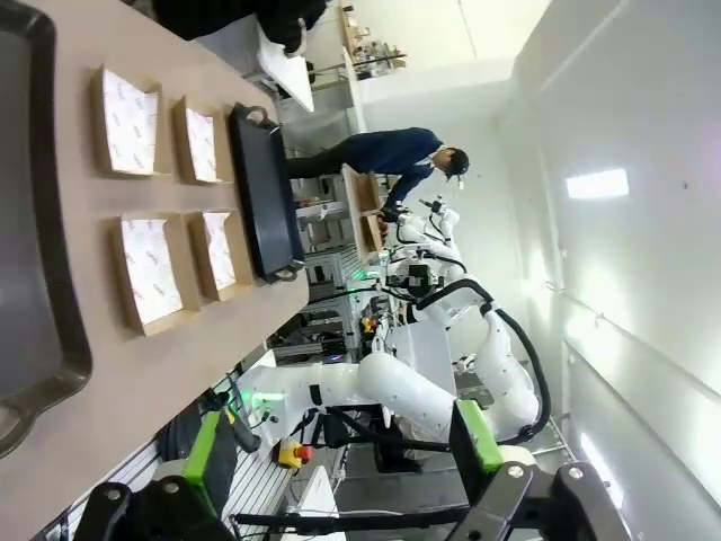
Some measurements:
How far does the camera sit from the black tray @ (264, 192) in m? 0.89 meters
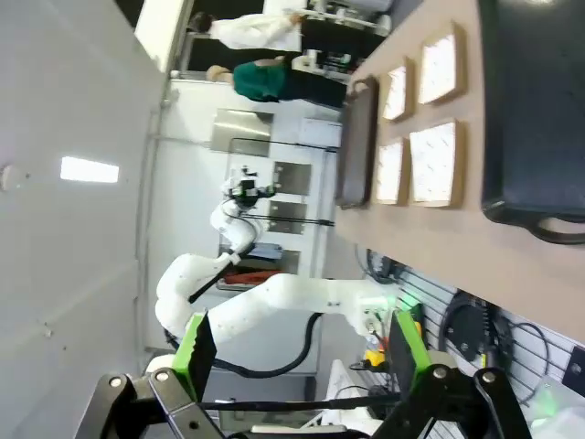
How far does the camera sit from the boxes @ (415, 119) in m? 0.65 meters
